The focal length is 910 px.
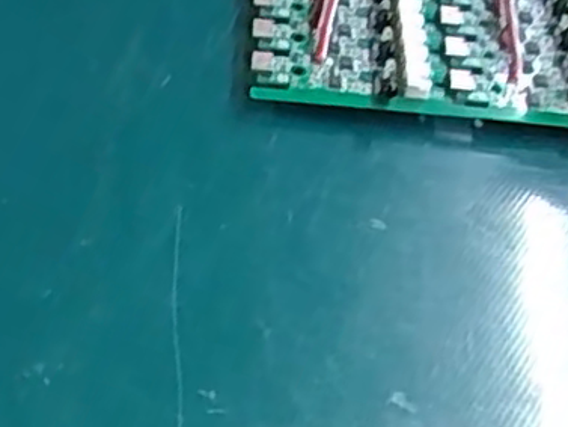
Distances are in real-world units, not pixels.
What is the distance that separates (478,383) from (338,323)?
0.039 metres

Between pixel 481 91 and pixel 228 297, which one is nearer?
pixel 228 297

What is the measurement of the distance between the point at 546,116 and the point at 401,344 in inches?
3.78

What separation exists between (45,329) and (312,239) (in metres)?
0.079

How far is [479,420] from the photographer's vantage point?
9.01 inches

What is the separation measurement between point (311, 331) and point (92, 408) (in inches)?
2.38

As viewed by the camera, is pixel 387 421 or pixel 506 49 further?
pixel 506 49

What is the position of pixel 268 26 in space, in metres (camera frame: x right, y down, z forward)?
(-0.005, -0.061, 0.298)

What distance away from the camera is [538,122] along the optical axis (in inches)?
11.53

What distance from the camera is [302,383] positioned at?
230 mm

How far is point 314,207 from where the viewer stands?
0.267m

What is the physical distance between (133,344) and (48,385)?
0.077 ft

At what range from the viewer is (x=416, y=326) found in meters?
0.245

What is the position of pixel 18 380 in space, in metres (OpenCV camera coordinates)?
(-0.066, 0.042, 0.221)

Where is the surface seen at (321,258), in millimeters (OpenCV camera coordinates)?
(10, 13, 256)

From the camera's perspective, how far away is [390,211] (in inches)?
10.56

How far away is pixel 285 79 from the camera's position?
11.32 inches

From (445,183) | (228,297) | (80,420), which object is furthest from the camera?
(445,183)

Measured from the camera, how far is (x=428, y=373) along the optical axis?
23.6 centimetres

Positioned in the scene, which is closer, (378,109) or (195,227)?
(195,227)

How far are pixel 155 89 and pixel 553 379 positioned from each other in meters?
0.146

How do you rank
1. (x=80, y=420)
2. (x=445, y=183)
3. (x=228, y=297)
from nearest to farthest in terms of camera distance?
1. (x=80, y=420)
2. (x=228, y=297)
3. (x=445, y=183)

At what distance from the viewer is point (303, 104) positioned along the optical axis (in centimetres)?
28.6
